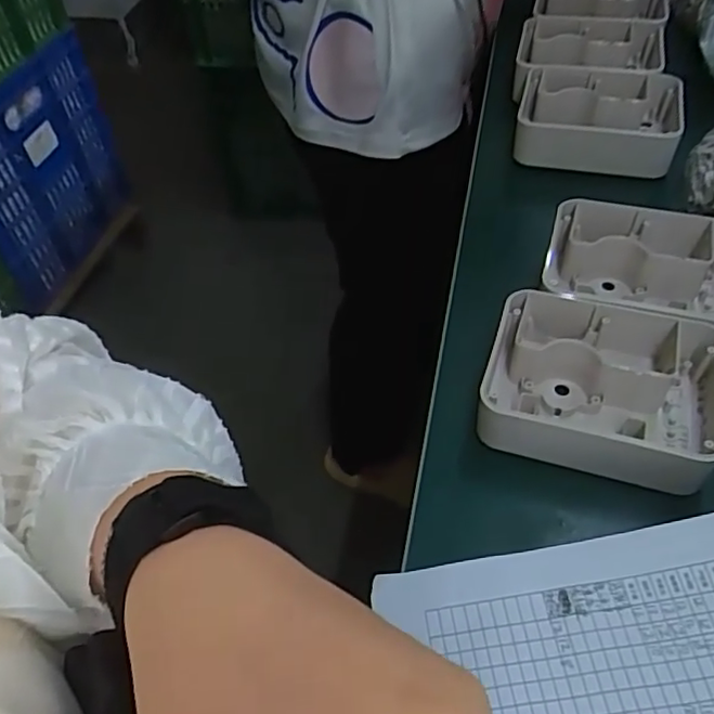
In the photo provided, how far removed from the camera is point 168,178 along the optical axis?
177.2cm

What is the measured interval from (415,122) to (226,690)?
0.563 metres

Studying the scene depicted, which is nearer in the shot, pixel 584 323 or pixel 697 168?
pixel 584 323

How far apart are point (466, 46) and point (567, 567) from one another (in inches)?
19.91

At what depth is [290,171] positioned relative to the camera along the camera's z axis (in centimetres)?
168.1

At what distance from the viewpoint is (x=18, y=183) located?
1270 millimetres

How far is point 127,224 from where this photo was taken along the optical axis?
5.720 feet

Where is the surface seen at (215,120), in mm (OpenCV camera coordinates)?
(-374, -621, 1724)

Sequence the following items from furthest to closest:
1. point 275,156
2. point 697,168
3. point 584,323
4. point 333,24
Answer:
point 275,156
point 333,24
point 697,168
point 584,323

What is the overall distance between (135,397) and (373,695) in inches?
6.99

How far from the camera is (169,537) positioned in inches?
7.48

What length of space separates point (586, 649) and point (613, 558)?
0.137ft

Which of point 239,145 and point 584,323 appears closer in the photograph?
point 584,323

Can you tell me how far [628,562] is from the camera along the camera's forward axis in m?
0.288

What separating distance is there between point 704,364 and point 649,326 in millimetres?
43

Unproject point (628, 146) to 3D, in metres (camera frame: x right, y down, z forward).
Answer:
(0.219, -0.170, 0.532)

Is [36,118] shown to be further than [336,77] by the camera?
Yes

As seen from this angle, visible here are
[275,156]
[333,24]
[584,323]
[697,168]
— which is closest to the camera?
[584,323]

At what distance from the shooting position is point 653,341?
0.417m

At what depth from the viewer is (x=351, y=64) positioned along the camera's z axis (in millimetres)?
617

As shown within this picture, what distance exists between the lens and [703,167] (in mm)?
505

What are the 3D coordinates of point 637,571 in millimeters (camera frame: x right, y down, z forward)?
(123, 94, 285)

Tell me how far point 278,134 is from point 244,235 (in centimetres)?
30.1
